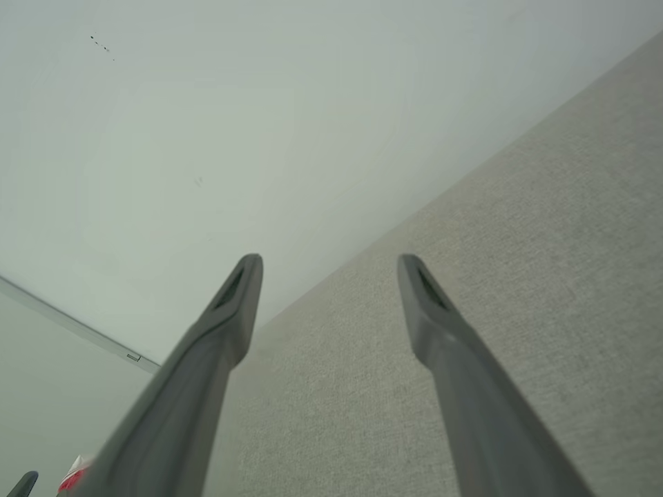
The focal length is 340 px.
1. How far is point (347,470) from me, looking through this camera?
Depth: 247 mm.
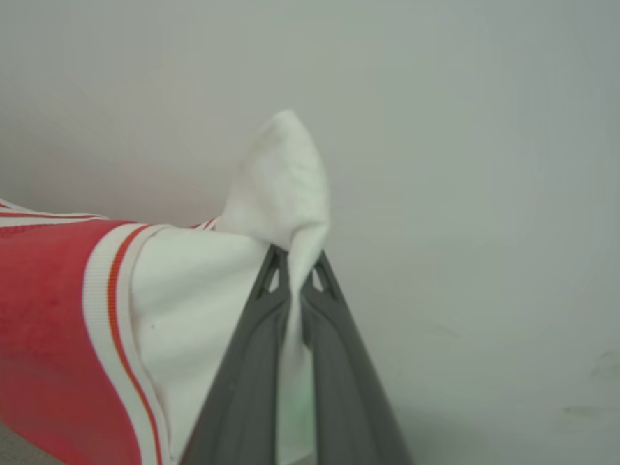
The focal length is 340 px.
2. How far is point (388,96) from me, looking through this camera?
Depth: 234 mm.
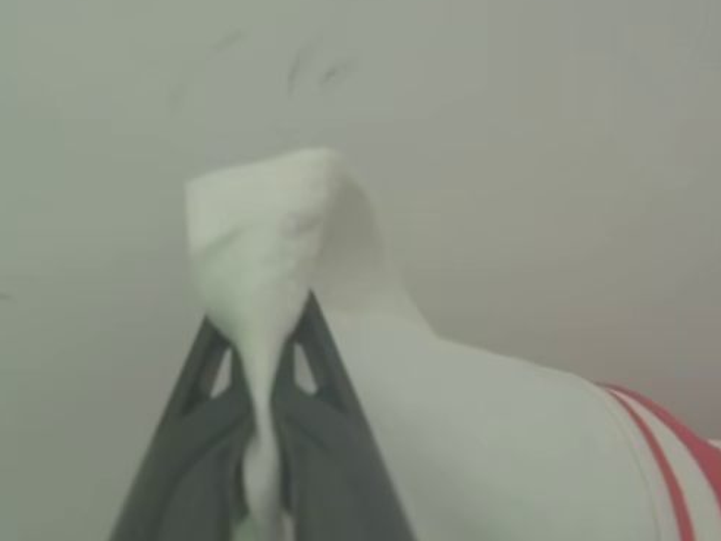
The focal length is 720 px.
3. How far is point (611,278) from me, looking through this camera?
Depth: 299 mm.
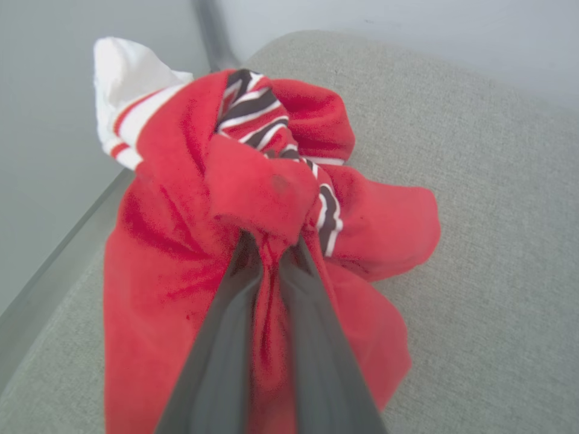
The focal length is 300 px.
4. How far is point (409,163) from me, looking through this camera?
Depth: 237 mm.
